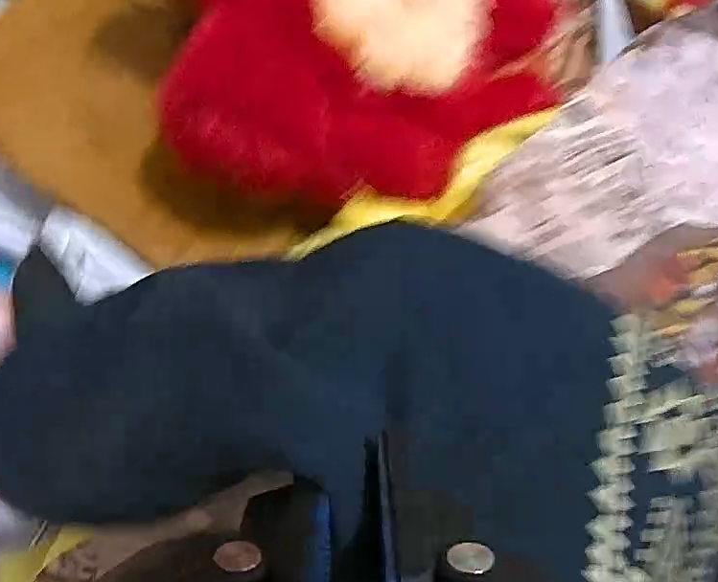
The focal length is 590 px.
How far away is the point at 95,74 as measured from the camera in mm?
325

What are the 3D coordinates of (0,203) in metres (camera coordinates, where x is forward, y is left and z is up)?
(0.331, 0.234, 0.058)

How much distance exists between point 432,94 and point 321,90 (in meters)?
0.063

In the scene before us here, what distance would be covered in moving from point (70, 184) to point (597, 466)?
28.8cm

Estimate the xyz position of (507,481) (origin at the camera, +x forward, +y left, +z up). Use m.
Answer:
(0.138, -0.037, -0.048)

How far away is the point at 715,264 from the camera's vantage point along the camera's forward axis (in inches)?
10.30

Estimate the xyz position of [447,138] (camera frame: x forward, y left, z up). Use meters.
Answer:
(0.295, -0.045, 0.079)

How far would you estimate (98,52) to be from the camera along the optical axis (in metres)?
0.333

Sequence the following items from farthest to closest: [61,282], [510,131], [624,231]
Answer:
[510,131] > [61,282] > [624,231]

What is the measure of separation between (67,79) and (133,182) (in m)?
0.094

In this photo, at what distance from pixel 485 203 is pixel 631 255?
6.9 cm

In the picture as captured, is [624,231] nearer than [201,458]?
No

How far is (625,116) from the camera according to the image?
1.062ft

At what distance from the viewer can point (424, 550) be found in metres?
0.079

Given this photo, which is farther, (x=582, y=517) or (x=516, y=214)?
(x=516, y=214)

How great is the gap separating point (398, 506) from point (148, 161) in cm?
27.4

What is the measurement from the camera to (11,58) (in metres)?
0.313

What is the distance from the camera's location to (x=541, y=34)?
36.4cm

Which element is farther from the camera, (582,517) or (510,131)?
(510,131)

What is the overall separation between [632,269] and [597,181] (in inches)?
3.12

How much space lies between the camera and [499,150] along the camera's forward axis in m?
0.308

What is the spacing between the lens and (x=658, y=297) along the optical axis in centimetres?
20.6

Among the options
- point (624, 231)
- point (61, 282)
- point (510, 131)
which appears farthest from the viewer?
point (510, 131)
